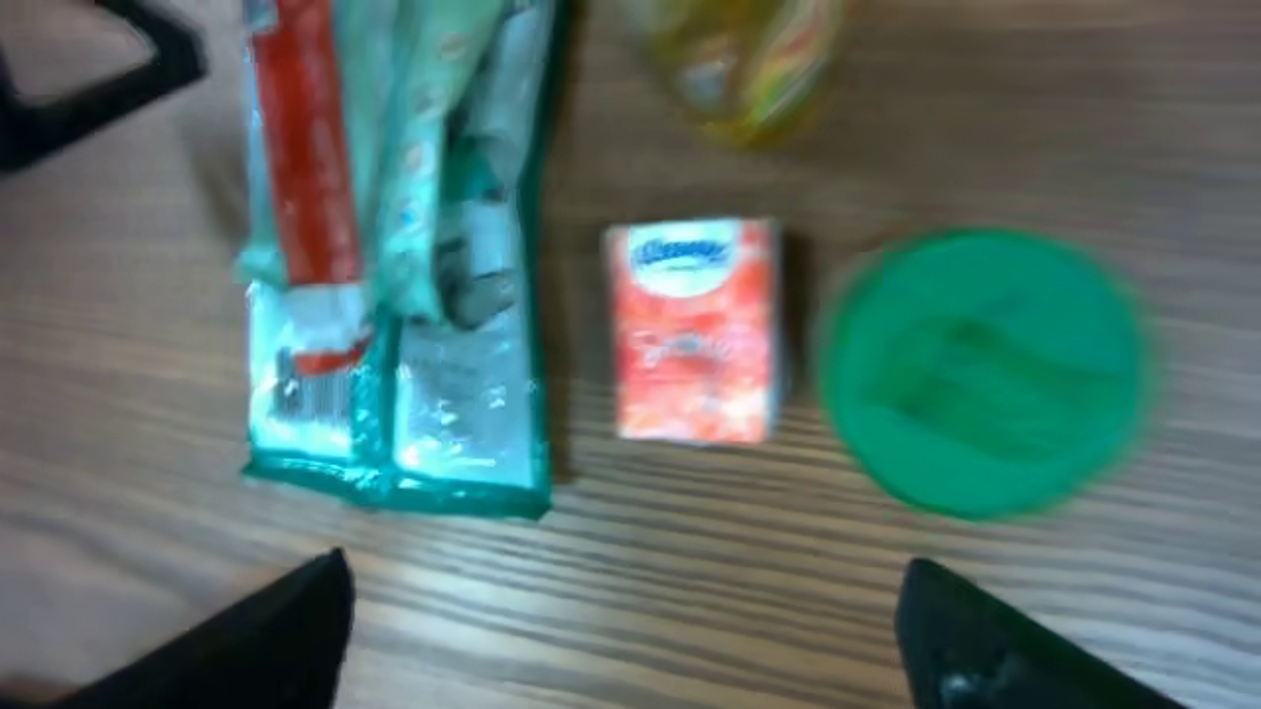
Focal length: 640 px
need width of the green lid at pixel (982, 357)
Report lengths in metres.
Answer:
0.063
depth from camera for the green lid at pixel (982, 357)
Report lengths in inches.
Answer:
5.5
